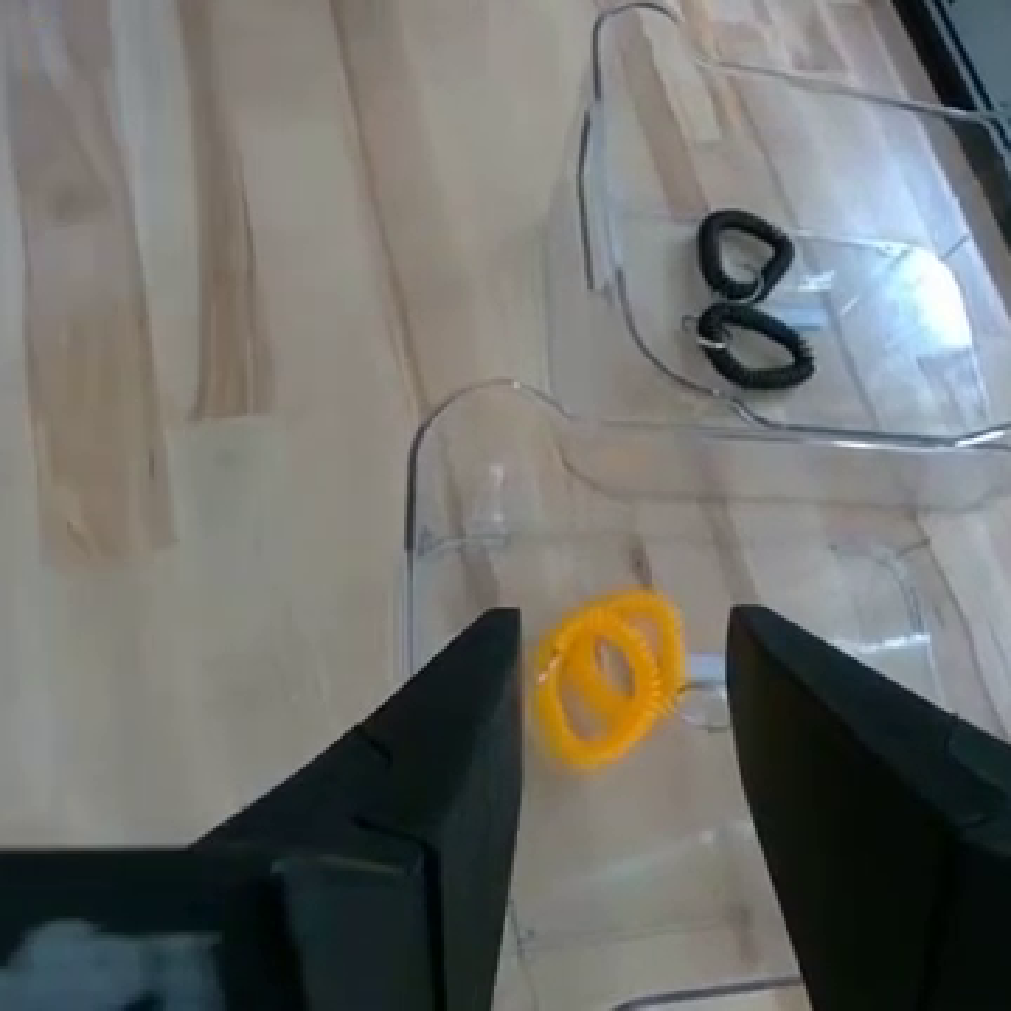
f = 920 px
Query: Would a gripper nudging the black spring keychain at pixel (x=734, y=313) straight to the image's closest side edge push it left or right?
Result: right
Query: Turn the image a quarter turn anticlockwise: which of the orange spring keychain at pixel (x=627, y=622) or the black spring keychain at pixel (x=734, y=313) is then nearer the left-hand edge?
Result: the black spring keychain
